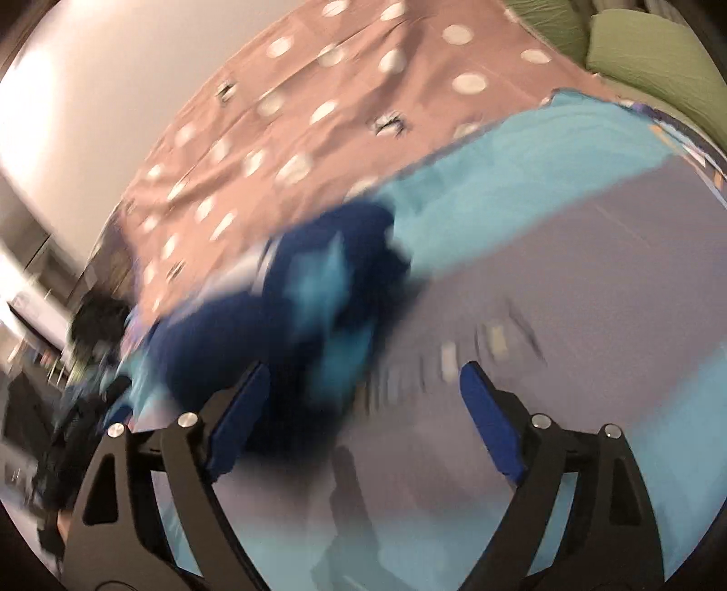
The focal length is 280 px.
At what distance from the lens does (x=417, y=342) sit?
143 mm

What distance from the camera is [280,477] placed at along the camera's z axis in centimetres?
12.2

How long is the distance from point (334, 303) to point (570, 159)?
0.260 meters

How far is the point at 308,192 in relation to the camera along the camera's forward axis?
0.424m

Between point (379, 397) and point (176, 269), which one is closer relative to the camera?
point (379, 397)

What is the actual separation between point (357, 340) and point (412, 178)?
27.7 cm

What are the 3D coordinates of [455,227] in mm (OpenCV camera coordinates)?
(82, -54, 236)

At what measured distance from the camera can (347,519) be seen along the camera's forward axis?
0.091 m

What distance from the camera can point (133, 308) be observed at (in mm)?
717

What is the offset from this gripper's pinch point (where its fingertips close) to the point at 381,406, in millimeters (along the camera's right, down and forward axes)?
(8, 21, -4)

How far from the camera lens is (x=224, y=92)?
0.574 meters

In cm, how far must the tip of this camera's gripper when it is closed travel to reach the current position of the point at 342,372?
2.2

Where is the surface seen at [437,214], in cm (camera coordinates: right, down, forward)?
(8.2, -8.1, 29.4)

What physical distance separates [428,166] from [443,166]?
2.2 cm

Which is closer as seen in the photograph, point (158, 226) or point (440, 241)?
point (440, 241)

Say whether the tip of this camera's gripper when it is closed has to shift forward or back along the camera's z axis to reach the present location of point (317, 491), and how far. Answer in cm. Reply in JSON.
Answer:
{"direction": "back", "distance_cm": 2.2}

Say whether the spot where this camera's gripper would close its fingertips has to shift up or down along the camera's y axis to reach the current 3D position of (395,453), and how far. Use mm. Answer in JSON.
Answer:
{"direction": "down", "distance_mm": 35}

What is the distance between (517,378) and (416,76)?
58.4 centimetres

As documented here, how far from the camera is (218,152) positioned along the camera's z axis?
2.024ft

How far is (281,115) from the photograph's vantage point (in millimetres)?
563

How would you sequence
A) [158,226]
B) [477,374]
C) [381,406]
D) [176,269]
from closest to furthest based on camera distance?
[477,374] < [381,406] < [176,269] < [158,226]

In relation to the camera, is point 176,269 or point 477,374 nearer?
point 477,374

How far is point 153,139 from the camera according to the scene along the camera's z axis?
67.9cm

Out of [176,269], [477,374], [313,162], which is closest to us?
[477,374]

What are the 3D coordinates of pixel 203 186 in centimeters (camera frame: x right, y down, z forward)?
(-42.6, -27.0, 62.2)

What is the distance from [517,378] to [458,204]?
0.225 meters

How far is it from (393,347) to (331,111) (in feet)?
1.724
